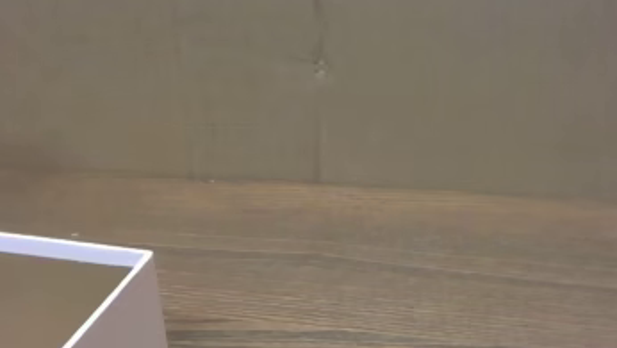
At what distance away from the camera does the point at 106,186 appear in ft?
2.13

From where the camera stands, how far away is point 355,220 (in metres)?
0.56

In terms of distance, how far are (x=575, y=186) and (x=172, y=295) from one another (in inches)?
16.47

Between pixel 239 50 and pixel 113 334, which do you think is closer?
pixel 113 334

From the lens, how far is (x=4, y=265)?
34.2 centimetres

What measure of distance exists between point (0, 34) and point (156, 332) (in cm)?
47.5

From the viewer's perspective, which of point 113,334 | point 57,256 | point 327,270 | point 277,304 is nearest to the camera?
point 113,334

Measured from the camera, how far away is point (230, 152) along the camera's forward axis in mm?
649

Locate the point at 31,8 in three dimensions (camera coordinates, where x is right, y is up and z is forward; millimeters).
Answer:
(-297, 177, 621)

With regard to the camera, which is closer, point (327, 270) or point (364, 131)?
point (327, 270)

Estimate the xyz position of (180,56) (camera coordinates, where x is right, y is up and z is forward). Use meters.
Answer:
(-0.134, 0.123, 0.615)

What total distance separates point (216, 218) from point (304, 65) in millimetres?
179

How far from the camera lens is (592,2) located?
1.749 feet

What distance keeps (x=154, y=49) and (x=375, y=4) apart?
234 mm

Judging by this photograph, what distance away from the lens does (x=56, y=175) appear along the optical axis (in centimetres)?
68.0

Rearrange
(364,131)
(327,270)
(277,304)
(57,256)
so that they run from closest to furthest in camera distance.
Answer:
(57,256) → (277,304) → (327,270) → (364,131)

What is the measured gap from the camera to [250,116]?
2.065ft

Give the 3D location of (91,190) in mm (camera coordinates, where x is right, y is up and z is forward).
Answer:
(-242, -18, 639)

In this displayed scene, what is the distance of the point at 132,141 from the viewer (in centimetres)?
66.4

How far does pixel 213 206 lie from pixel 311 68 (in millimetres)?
173

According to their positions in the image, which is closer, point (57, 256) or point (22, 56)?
point (57, 256)

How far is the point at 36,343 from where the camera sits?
0.36m

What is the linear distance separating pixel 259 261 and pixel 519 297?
21.2 centimetres
